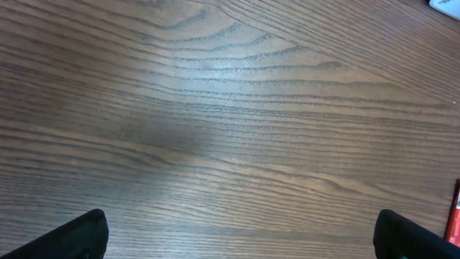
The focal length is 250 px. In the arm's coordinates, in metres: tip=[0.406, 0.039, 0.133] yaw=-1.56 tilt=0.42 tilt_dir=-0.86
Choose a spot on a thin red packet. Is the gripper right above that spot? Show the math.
Thin red packet: at (459, 212)
Where the gripper would land: (185, 142)
Offset right in the image ≈ 0.400 m
Offset up in the image ≈ -0.129 m
Image right, in the arm's axes = (cos(yaw), sin(yaw)) = (cos(-1.56), sin(-1.56)) = (0.011, -1.000)
Image up, in the arm's axes = (-sin(yaw), cos(yaw)) = (1.000, 0.011)
Move = offset right * image right + offset up * image up = 0.400 * (0.011, -1.000) + (-0.129) * (1.000, 0.011) = (-0.125, -0.401) m
Goal = tip + move = (0.406, 0.039) + (-0.125, -0.401) = (0.281, -0.362) m
Distance to move = sqrt((-0.125)^2 + (-0.401)^2) = 0.420 m
Lined up (within 0.02 m)? 0.420 >= 0.02, so no
